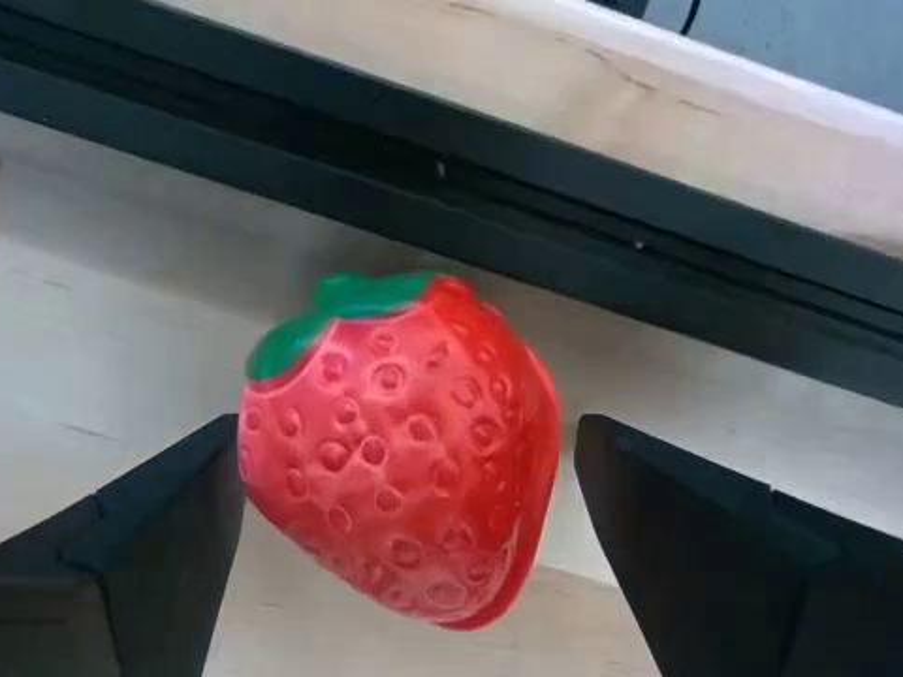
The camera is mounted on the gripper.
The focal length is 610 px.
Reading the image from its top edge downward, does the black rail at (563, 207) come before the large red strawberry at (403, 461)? yes
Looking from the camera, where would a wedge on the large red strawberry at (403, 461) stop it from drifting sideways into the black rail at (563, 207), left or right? right
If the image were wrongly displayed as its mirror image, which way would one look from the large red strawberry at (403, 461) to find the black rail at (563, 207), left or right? left
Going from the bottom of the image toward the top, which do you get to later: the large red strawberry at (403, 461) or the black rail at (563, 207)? the black rail
